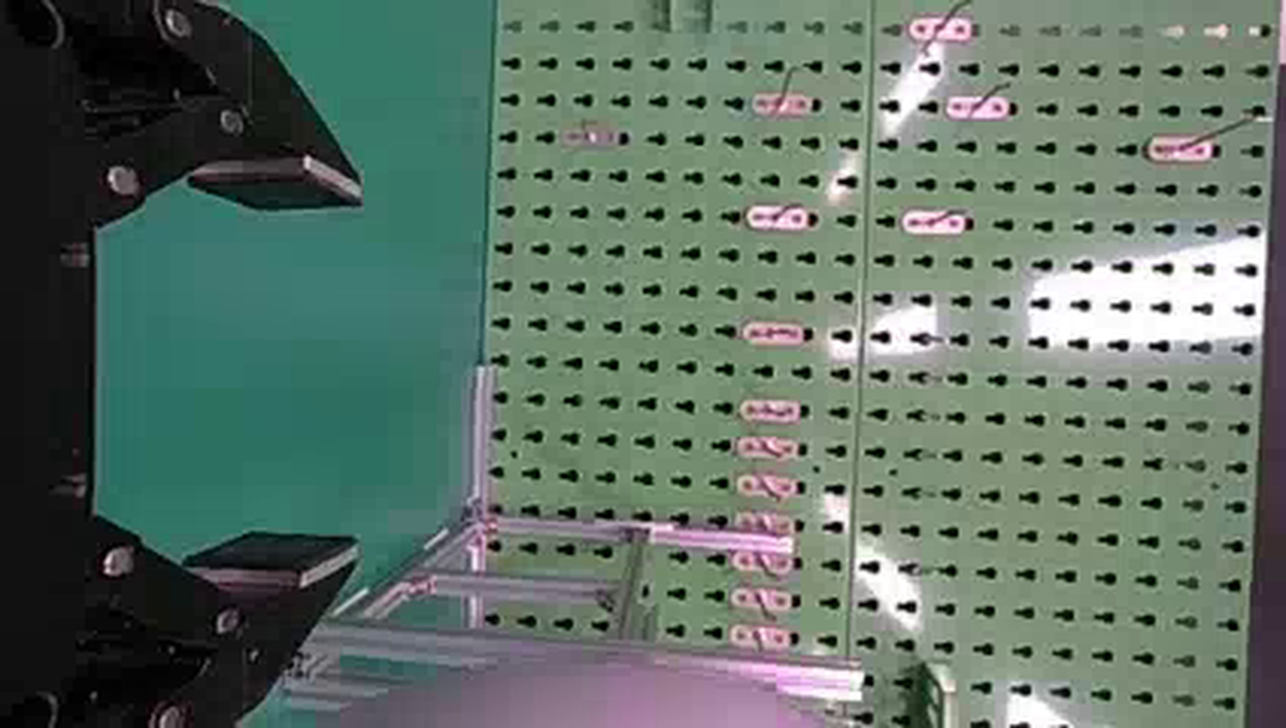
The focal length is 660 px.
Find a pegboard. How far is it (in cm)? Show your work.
Position in the image: (1005, 368)
Endpoints: (498, 364), (1260, 364)
Size in the image = 1260 - 498 = 762 px
Real size ≈ 97.6 cm
Distance from the camera = focal length * real size / size in the image = 660 * 97.6 / 762 = 84.5 cm
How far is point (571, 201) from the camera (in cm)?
86.7
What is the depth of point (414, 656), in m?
0.454
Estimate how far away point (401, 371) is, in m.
0.659
